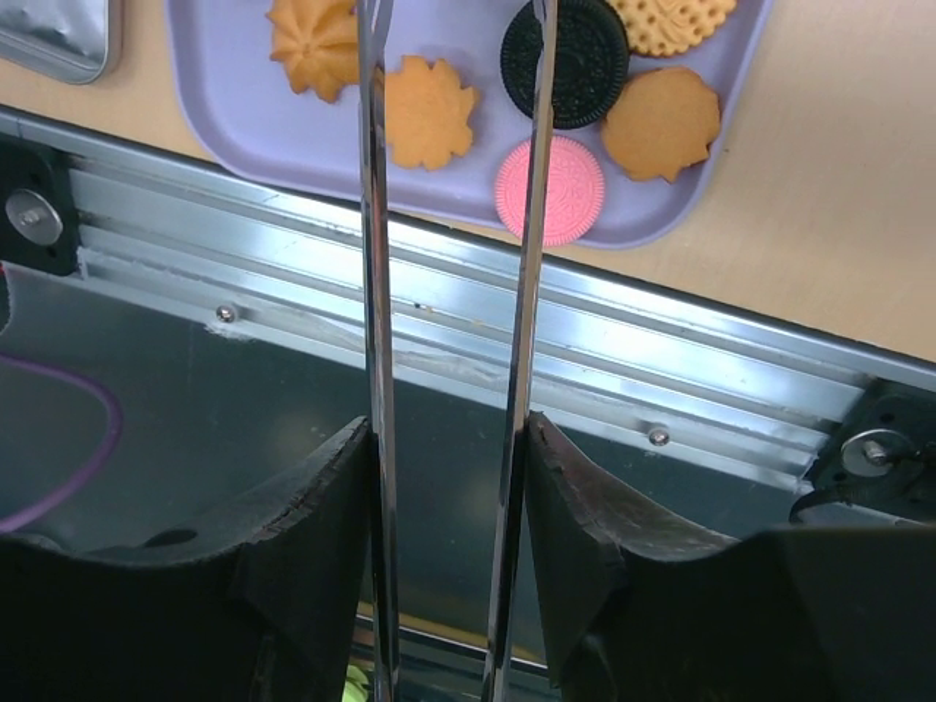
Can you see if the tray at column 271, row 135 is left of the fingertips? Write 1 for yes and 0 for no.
1
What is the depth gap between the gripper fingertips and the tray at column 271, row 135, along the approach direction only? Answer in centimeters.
Roughly 15.7 centimeters.
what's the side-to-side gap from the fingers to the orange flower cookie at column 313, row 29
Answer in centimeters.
Left 5.4 centimeters.
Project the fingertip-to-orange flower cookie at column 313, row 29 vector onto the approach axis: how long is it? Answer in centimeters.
Roughly 15.4 centimeters.
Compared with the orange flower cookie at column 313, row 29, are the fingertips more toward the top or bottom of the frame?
Bottom.
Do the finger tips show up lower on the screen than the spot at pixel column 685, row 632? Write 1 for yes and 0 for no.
0.
